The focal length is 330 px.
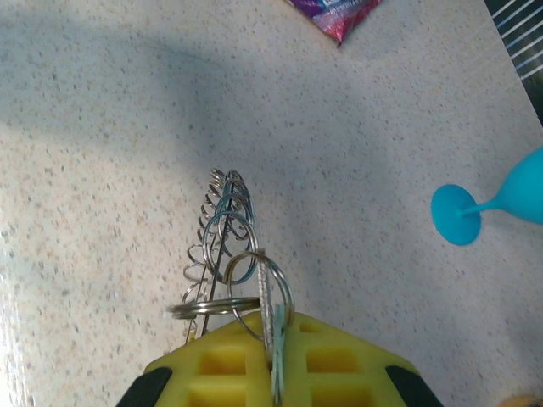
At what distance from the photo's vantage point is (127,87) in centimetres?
30.6

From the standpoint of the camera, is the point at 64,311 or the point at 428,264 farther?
the point at 428,264

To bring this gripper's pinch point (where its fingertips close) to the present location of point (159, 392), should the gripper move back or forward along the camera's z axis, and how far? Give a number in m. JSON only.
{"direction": "back", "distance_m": 0.037}

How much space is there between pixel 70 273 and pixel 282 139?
0.738 ft

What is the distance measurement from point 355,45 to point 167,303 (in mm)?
366

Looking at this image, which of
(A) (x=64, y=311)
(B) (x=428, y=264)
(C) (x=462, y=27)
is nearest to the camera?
(A) (x=64, y=311)

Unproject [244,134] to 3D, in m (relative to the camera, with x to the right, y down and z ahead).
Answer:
(-0.028, -0.072, 0.332)

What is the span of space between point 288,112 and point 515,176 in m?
0.223

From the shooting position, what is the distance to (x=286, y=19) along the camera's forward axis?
1.267ft

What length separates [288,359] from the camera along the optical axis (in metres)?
0.067

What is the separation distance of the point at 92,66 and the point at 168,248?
182 millimetres

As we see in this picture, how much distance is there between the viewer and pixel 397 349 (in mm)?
326

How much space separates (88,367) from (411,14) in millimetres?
555

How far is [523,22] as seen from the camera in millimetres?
488

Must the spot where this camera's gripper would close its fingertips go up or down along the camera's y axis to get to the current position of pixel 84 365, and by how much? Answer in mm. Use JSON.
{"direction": "down", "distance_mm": 83}

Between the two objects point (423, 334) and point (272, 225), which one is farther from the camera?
point (423, 334)

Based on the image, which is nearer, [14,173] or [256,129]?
[14,173]

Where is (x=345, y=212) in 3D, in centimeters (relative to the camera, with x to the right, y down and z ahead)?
(7.6, 0.6, 34.7)

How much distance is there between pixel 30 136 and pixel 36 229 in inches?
3.09

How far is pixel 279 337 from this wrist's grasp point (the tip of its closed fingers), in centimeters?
2.1

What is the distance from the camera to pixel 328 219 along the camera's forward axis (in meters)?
0.338

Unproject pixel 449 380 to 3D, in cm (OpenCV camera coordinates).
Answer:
(18.1, 17.8, 33.6)

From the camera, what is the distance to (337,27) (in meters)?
0.379

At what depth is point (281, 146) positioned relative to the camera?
34.2 centimetres

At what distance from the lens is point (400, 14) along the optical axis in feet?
1.488

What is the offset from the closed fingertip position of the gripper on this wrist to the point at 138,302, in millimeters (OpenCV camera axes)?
(-109, 42, 172)

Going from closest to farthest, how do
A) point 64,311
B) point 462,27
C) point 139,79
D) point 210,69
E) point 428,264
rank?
point 64,311
point 139,79
point 210,69
point 428,264
point 462,27
